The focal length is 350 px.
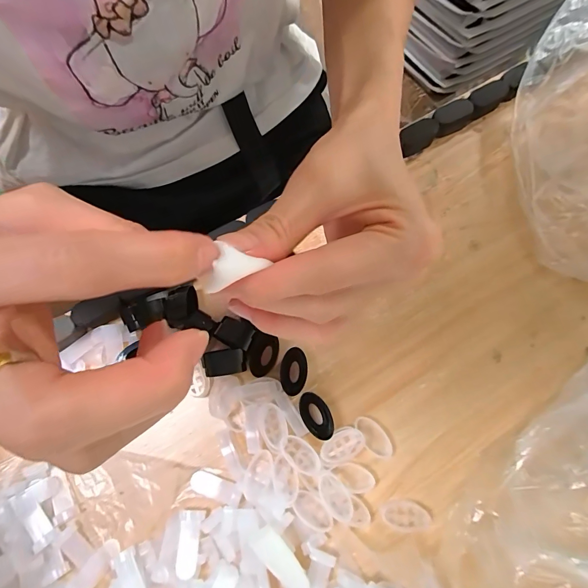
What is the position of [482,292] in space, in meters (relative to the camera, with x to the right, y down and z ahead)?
(0.151, -0.001, 0.280)

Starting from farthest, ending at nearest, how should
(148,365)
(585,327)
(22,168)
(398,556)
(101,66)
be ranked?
(22,168)
(585,327)
(398,556)
(101,66)
(148,365)

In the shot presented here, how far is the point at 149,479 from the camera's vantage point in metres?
0.248

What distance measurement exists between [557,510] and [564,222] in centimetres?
20.9

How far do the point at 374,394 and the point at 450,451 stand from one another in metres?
0.066

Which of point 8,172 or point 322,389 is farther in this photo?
point 8,172

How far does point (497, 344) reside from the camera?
27.2 cm

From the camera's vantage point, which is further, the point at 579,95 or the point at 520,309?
the point at 579,95

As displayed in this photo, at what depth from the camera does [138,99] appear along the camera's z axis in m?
0.236

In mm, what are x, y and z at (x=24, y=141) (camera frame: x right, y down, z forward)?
(-247, -139, 318)

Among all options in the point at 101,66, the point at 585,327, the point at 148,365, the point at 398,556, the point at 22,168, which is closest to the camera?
the point at 148,365

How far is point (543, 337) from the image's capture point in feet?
0.899

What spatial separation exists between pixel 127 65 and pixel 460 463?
0.344 metres

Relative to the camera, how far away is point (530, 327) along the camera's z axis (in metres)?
0.274

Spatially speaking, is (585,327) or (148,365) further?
(585,327)

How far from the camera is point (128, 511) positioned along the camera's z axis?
0.811ft

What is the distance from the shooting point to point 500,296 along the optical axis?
0.279 m

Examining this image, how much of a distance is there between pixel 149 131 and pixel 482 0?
0.436 metres

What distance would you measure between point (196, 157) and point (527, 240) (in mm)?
311

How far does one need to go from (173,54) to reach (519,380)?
0.330 metres

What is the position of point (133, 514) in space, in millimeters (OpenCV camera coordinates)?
(-113, 155, 246)

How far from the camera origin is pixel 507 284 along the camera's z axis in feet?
0.918

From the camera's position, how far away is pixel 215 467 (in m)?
0.255
